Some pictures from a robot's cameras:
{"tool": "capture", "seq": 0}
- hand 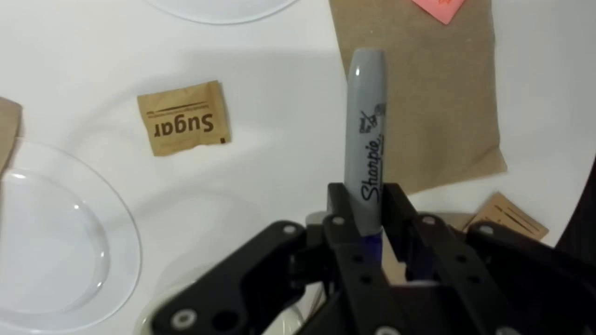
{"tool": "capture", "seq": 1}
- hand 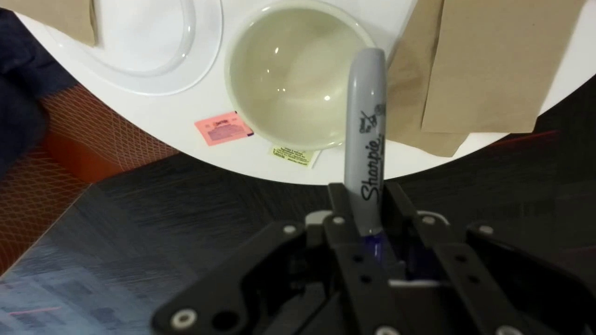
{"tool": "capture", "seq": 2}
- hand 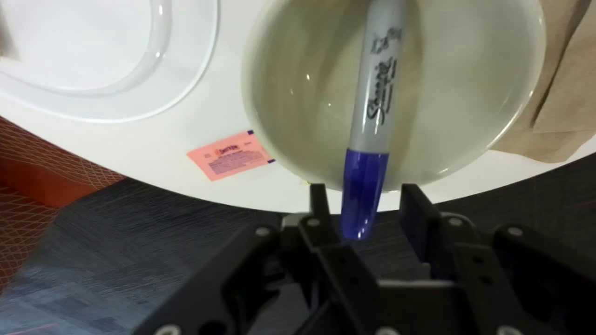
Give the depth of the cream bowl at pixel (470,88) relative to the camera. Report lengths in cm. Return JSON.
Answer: {"value_cm": 18.4}
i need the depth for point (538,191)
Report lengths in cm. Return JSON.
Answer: {"value_cm": 140.6}
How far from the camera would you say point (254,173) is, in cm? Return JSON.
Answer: {"value_cm": 28.5}
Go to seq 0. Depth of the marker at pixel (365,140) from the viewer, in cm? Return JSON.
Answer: {"value_cm": 15.3}
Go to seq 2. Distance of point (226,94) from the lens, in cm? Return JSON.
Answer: {"value_cm": 23.0}
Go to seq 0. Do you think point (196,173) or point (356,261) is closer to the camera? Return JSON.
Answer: {"value": "point (356,261)"}
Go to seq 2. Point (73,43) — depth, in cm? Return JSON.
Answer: {"value_cm": 20.4}
